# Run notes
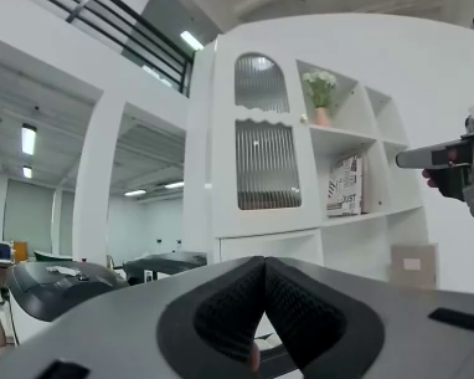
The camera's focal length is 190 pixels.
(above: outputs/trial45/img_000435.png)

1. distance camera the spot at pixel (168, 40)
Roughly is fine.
84 in
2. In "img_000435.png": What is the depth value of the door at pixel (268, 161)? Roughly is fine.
19 in
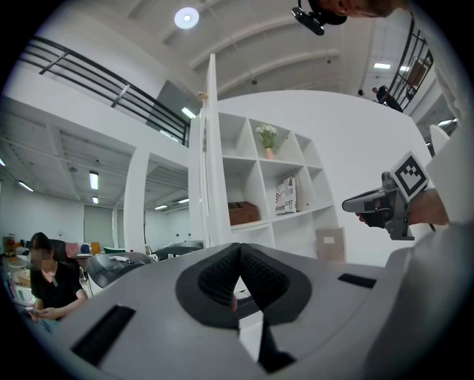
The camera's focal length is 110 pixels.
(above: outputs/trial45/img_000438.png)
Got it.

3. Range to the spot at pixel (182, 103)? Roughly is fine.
120 in
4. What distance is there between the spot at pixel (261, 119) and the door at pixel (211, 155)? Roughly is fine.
66 in
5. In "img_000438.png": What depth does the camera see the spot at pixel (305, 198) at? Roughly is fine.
29 in
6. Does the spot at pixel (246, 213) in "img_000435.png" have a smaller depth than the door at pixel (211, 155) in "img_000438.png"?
No
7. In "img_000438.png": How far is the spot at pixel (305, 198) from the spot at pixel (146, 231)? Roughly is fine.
286 in
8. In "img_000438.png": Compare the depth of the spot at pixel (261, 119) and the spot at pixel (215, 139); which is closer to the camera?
The spot at pixel (215, 139)
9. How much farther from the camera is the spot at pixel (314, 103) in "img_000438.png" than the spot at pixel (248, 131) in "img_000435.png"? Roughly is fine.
26 in
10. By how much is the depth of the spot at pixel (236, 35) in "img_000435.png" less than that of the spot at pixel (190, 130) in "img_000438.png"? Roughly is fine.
16 in
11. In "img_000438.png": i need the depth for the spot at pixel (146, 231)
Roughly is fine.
192 in
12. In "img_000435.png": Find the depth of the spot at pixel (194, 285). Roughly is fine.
3 in
